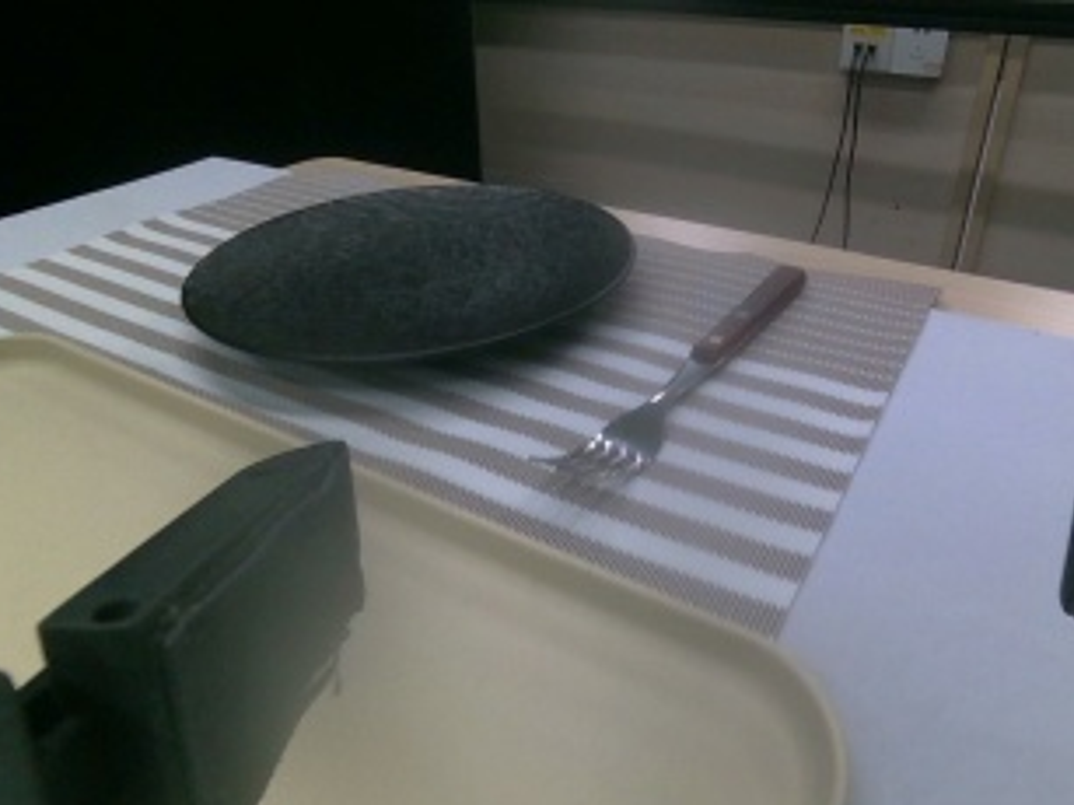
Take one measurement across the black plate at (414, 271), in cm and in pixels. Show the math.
Actual span ≈ 19.9 cm
Edge pixels: (182, 296), (631, 251)
Span in pixels = sqrt((631 - 182)^2 + (296 - 251)^2) = 451 px
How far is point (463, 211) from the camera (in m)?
0.43
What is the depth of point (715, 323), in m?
0.35
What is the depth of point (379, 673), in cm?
19.0
